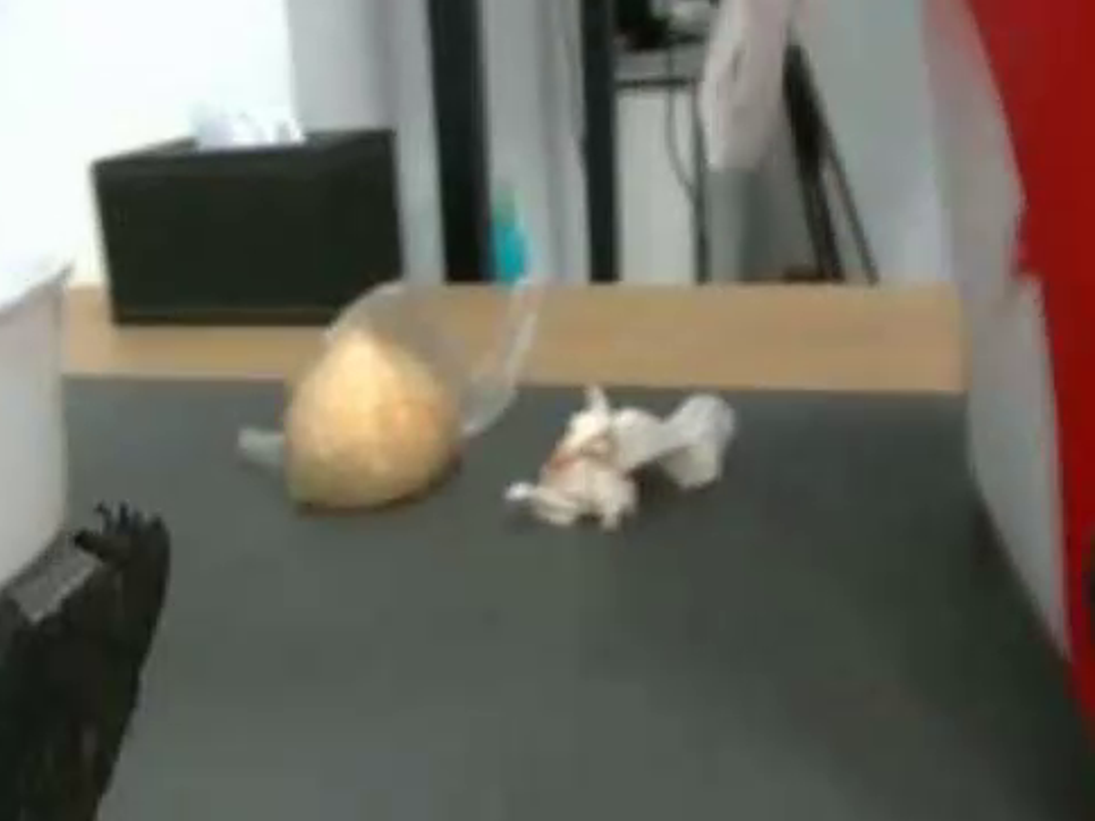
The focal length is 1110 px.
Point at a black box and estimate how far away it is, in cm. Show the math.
Pixel: (245, 232)
Endpoints: (104, 240), (398, 222)
Apparent size = sqrt((398 - 104)^2 + (240 - 222)^2) = 295 px
Actual size: about 22.4 cm
Distance from the camera = focal length * actual size / apparent size = 1110 * 22.4 / 295 = 84.3 cm
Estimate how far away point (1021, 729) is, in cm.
34.2
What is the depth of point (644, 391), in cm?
62.8
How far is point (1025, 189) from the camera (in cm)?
27.4
